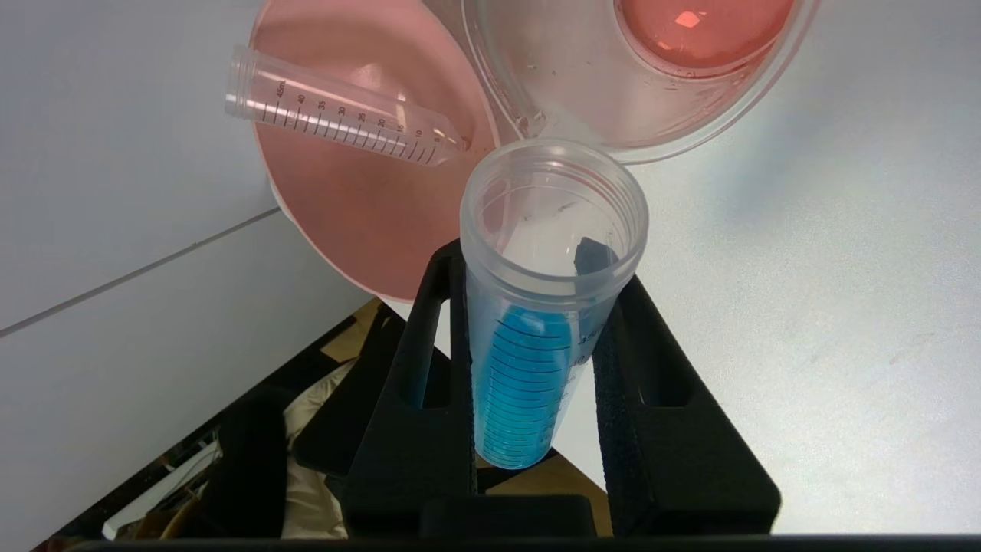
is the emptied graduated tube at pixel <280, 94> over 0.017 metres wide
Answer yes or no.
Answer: Yes
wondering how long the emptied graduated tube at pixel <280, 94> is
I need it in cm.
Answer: close to 11.0 centimetres
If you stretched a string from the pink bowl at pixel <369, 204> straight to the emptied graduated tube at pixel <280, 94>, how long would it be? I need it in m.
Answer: Estimated: 0.085 metres.
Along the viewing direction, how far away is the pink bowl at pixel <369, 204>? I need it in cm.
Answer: Looks like 28.8 centimetres.
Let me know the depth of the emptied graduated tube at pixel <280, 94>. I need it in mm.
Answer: I'd estimate 216 millimetres.
